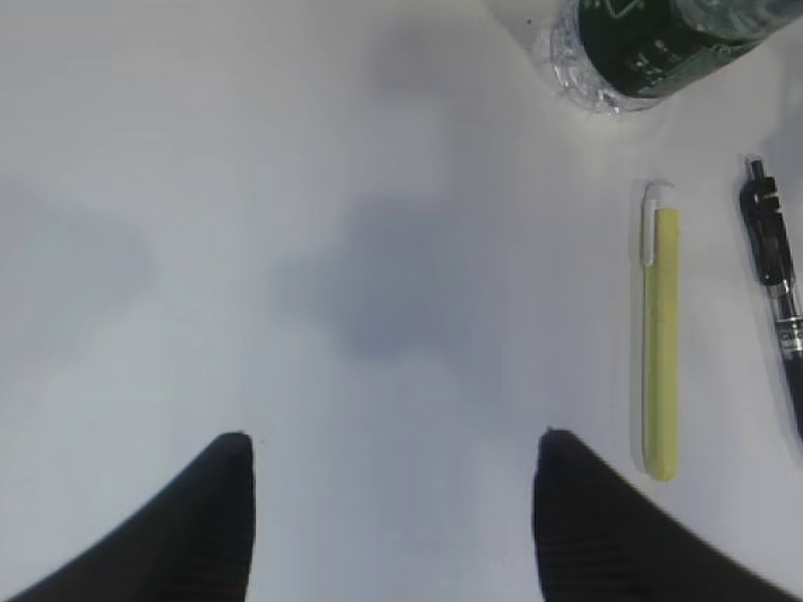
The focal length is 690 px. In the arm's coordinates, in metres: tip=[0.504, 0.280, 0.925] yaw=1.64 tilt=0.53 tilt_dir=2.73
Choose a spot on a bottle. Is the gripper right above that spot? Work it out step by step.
Bottle: at (627, 44)
Going straight down, the gripper lands at: (285, 417)
Gap right in the picture ≈ 0.119 m
Gap up in the picture ≈ 0.142 m
Picture right, in the arm's axes = (cos(yaw), sin(yaw)) = (cos(1.64), sin(1.64)) = (-0.069, 0.998)
Picture up, in the arm's axes = (-sin(yaw), cos(yaw)) = (-0.998, -0.069)
Move = gap right * picture right + gap up * picture up = 0.119 * (-0.069, 0.998) + 0.142 * (-0.998, -0.069) = (-0.150, 0.109) m
Goal = tip + move = (0.504, 0.280) + (-0.150, 0.109) = (0.354, 0.389) m
Length of the move = sqrt((-0.150)^2 + 0.109^2) = 0.185 m
Lined up (within 0.02 m)? 0.185 >= 0.02, so no
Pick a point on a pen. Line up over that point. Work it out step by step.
Pen: at (762, 208)
Going straight down, the gripper lands at: (285, 417)
Gap right in the picture ≈ 0.216 m
Gap up in the picture ≈ 0.094 m
Picture right, in the arm's axes = (cos(yaw), sin(yaw)) = (cos(1.64), sin(1.64)) = (-0.069, 0.998)
Picture up, in the arm's axes = (-sin(yaw), cos(yaw)) = (-0.998, -0.069)
Move = gap right * picture right + gap up * picture up = 0.216 * (-0.069, 0.998) + 0.094 * (-0.998, -0.069) = (-0.109, 0.209) m
Goal = tip + move = (0.504, 0.280) + (-0.109, 0.209) = (0.395, 0.489) m
Length of the move = sqrt((-0.109)^2 + 0.209^2) = 0.236 m
Lined up before moving (within 0.02 m)? 0.236 >= 0.02, so no
